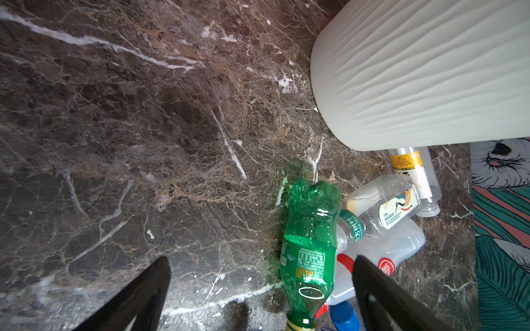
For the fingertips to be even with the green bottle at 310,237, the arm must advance 3in.
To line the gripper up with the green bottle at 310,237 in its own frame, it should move 2in right and 3in down.
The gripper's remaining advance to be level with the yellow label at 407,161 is 9in.
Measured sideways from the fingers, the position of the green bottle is 2in right.
